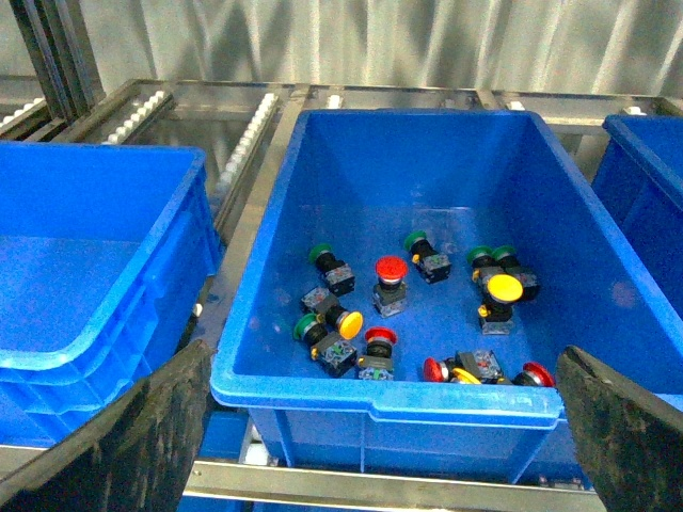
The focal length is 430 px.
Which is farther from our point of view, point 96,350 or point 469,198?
point 469,198

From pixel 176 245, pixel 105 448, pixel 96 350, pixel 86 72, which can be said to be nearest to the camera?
pixel 105 448

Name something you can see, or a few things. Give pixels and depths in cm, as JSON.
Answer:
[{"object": "yellow button", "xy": [504, 289], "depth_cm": 50.7}, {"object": "red button", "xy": [390, 268], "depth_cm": 51.8}]

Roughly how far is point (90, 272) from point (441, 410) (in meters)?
0.540

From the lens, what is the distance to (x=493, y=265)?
23.20 inches

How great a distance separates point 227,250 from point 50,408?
314mm

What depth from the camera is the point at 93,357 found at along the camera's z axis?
323mm

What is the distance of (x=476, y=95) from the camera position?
3.285ft

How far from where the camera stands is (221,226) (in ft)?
2.216

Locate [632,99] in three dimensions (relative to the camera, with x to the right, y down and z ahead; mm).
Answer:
(682, -379, 988)

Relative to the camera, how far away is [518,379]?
452 millimetres

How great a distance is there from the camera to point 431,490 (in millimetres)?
371

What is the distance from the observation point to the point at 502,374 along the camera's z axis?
1.481 feet

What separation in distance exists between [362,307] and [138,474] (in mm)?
494

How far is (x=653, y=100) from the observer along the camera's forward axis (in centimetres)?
98.9

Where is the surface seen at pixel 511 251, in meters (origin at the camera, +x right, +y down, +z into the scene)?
(0.241, -0.015, 0.601)

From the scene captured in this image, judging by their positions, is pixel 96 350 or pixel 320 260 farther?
pixel 320 260

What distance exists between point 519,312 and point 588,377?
503 mm
